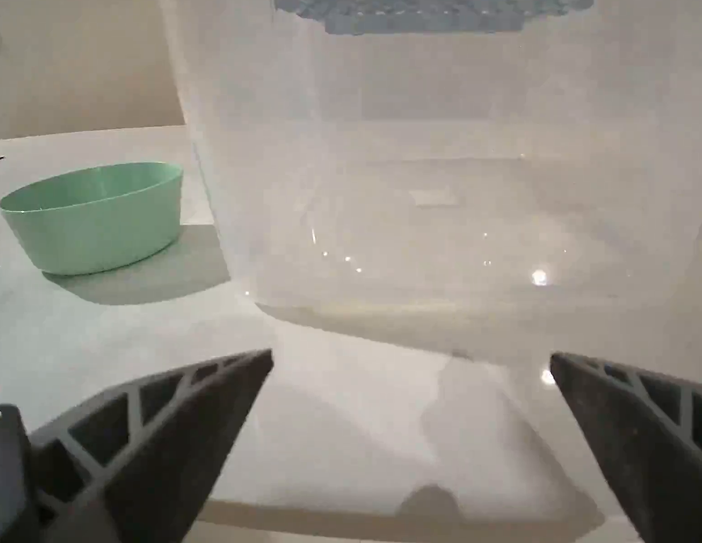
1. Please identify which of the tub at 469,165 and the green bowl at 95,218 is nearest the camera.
The tub.
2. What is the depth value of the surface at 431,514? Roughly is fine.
12 cm.
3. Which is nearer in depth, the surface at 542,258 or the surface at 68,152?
The surface at 542,258.
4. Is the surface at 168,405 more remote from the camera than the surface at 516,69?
No.
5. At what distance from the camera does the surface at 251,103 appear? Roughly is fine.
17 cm.
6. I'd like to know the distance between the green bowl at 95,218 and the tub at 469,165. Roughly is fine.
21 cm.
